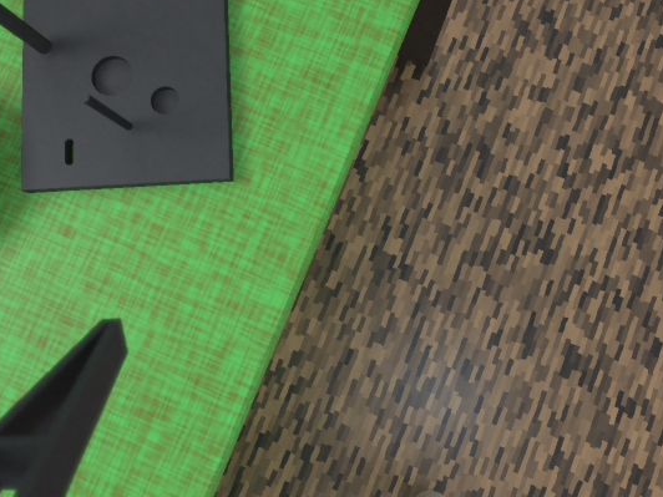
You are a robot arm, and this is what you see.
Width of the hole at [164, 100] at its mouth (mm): 15
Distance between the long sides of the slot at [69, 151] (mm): 5
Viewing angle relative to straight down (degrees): 3
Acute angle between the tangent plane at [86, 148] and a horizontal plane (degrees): 0
